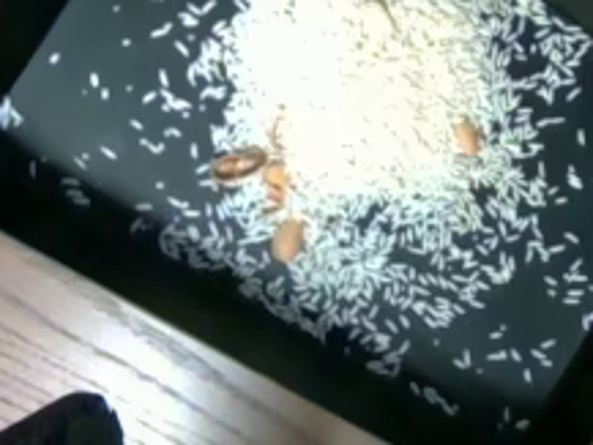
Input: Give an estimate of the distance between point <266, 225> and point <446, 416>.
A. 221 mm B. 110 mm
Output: B
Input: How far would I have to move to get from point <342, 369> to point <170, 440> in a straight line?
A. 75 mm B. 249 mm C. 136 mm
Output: A
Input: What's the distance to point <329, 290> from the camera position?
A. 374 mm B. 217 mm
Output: A
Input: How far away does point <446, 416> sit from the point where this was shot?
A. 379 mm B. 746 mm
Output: A
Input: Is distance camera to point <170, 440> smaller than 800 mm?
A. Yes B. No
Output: A
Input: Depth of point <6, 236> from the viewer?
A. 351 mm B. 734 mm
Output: A
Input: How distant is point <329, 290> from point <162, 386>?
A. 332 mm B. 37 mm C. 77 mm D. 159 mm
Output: C
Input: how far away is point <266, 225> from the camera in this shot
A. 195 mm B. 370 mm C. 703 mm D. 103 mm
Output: B
